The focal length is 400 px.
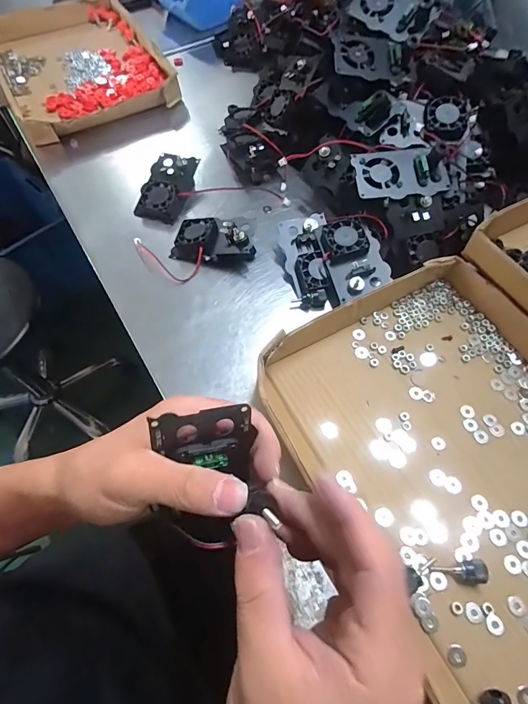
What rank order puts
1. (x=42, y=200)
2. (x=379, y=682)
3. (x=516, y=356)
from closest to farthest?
(x=379, y=682)
(x=516, y=356)
(x=42, y=200)

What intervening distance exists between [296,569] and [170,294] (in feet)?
0.920

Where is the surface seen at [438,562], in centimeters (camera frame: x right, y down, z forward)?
(12.5, 15.0, 28.2)

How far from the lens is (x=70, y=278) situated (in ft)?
3.930

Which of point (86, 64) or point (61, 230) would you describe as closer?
point (86, 64)

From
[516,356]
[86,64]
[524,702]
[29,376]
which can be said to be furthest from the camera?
[29,376]

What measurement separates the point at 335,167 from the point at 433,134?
102 millimetres

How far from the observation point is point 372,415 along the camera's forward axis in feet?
1.118

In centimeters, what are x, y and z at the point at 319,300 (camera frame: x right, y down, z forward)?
(5.5, -5.2, 39.4)

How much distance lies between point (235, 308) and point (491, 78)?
384mm

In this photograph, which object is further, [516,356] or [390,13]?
[390,13]

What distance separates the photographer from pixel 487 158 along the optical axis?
43.4 centimetres

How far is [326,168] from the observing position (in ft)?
1.428

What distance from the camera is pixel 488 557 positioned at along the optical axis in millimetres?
286

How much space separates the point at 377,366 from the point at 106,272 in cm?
30.2

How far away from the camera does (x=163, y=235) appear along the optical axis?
45.3 centimetres

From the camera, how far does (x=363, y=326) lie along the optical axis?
15.20 inches

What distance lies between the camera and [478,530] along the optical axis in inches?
11.53

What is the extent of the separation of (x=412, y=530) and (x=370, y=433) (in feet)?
0.254

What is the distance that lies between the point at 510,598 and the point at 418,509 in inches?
3.10

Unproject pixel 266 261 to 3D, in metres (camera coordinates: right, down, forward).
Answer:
(0.003, -0.099, 0.430)

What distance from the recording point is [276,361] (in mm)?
367

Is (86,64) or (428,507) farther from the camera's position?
(86,64)
